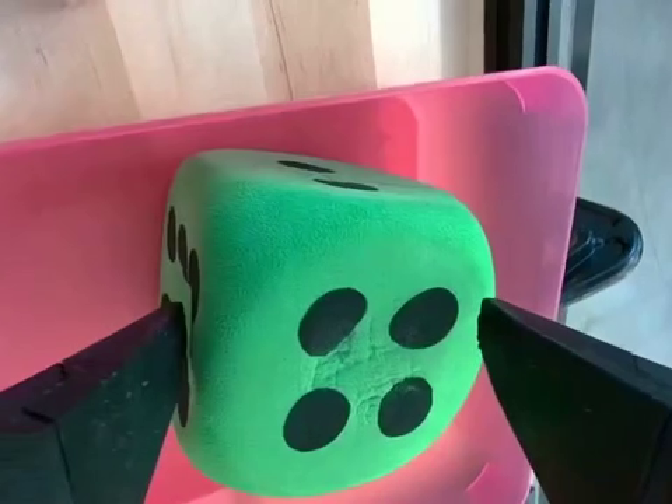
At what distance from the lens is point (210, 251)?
0.094 meters

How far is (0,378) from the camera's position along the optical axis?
0.474 ft

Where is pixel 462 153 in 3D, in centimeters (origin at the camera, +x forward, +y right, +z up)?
(17.1, 4.6, 3.6)

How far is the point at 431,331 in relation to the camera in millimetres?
109

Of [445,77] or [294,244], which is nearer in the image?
[294,244]

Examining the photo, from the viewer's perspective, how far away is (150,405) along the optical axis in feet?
0.269

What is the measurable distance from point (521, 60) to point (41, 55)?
0.168m

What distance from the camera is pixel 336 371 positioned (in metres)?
0.100

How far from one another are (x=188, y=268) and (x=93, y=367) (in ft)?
0.130

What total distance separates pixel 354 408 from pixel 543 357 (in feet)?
0.140

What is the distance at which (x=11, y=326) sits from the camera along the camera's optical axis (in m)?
0.141

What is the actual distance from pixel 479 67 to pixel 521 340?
14.1 centimetres

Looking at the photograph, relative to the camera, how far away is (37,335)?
14.5 cm

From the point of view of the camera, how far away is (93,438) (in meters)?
0.063

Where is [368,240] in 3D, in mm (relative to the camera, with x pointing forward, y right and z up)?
(96, 7, 2)

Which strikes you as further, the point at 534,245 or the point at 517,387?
the point at 534,245

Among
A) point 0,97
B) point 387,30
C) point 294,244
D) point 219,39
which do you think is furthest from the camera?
point 387,30
